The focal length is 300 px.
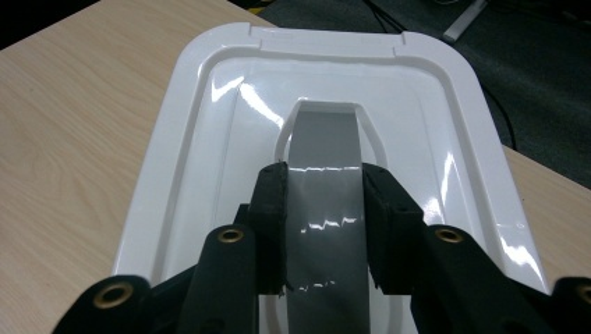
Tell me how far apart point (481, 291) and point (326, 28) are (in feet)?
5.185

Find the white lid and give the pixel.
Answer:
[209,139]

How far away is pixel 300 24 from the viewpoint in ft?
4.816

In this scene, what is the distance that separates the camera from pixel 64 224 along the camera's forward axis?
11.60 inches

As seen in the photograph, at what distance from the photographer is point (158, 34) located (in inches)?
17.41

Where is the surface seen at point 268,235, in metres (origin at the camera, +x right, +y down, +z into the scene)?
(-0.007, 0.017, 0.076)

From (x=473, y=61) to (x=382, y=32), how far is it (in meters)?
0.449

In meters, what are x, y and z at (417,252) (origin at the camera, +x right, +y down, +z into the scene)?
(0.030, 0.021, 0.075)

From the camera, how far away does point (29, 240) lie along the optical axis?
0.937 ft

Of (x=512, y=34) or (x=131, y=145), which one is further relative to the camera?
(x=512, y=34)

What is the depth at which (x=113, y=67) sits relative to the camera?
0.403 m

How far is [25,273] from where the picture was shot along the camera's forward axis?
271 millimetres

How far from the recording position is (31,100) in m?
0.366

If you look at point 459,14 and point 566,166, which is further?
point 459,14

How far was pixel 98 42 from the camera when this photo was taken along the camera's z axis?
1.392 ft

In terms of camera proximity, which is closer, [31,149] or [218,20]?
[31,149]

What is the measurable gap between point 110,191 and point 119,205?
0.020m
